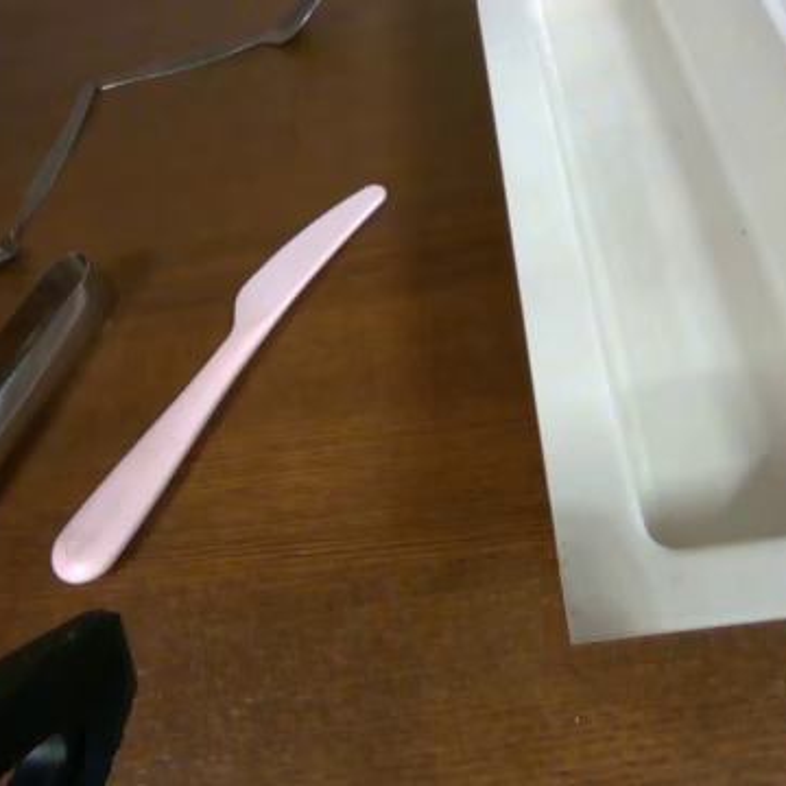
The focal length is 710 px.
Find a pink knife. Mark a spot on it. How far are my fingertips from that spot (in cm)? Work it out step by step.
Where the fingertips would meet: at (465, 646), depth ~ 9.5 cm
Pink knife: at (88, 546), depth ~ 21.4 cm
Forward = object depth - fingertip depth = 21.4 - 9.5 = 11.9 cm
Right of the fingertips ~ -11.6 cm
Down from the fingertips ~ 1.2 cm
Straight-line distance = sqrt(forward**2 + right**2 + down**2) = sqrt(11.9**2 + (-11.6)**2 + 1.2**2) = 16.7 cm
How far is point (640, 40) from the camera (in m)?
0.302
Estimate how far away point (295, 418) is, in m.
0.231
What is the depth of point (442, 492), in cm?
21.0
